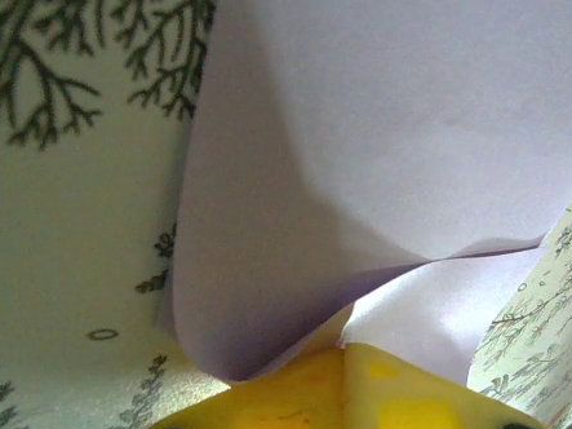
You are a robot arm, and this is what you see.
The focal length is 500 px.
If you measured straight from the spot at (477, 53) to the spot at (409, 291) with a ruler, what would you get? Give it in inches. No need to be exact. Approximately 2 inches.
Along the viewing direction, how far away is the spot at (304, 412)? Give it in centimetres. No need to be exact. Approximately 7 centimetres.
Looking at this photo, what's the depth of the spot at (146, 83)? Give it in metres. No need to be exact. Approximately 0.04 metres.
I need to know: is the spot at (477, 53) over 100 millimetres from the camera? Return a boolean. False
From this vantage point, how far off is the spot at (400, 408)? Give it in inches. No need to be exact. Approximately 3 inches.
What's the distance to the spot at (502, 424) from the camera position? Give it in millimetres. Approximately 63 millimetres.
